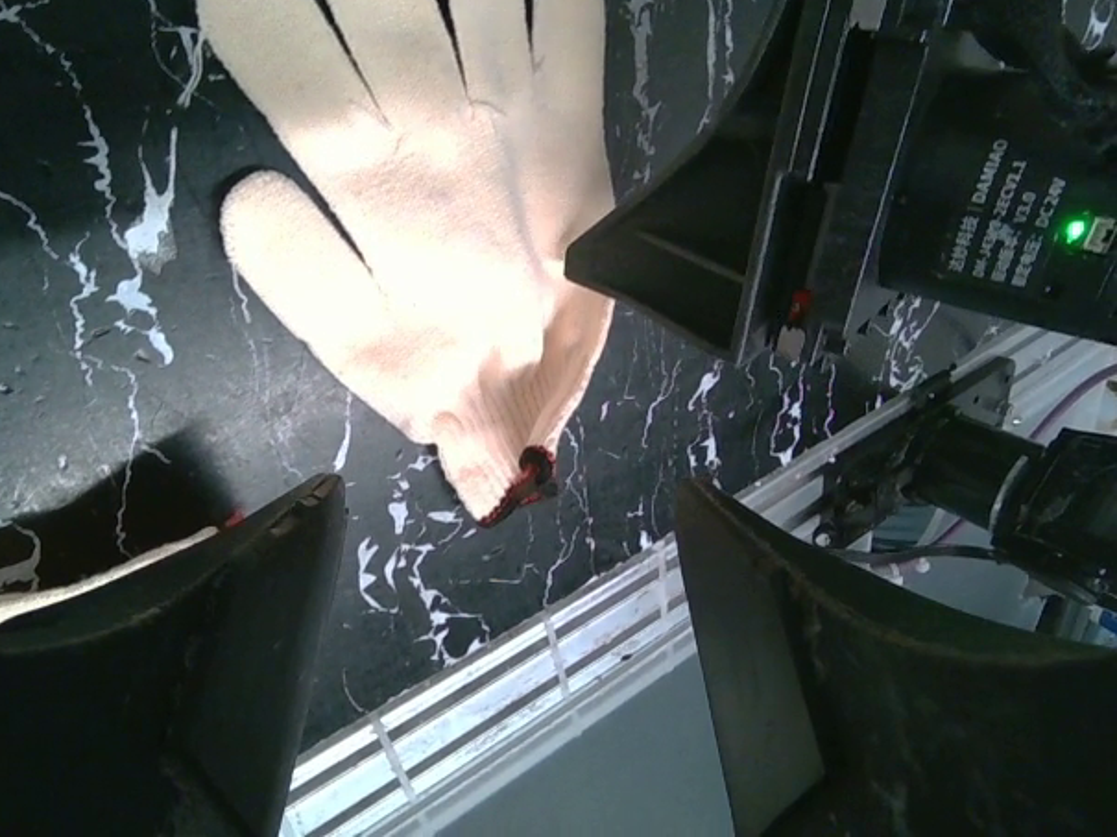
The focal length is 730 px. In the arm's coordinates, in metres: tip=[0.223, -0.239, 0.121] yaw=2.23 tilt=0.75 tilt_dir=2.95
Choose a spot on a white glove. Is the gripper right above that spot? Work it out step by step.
White glove: at (462, 170)
Where the gripper would land: (320, 351)
Offset right in the picture ≈ 0.048 m
Offset up in the picture ≈ 0.052 m
Picture right, in the arm's axes = (cos(yaw), sin(yaw)) = (cos(2.23), sin(2.23)) = (-0.612, 0.790)
Picture up, in the arm's axes = (-sin(yaw), cos(yaw)) = (-0.790, -0.612)
Move = offset right × picture right + offset up × picture up = 0.048 × (-0.612, 0.790) + 0.052 × (-0.790, -0.612) = (-0.070, 0.006) m
New position = tip + move = (0.223, -0.239) + (-0.070, 0.006) = (0.153, -0.233) m
Length of the move = √((-0.070)² + 0.006²) = 0.070 m
Lined up (within 0.02 m)? 0.070 ≥ 0.02, so no
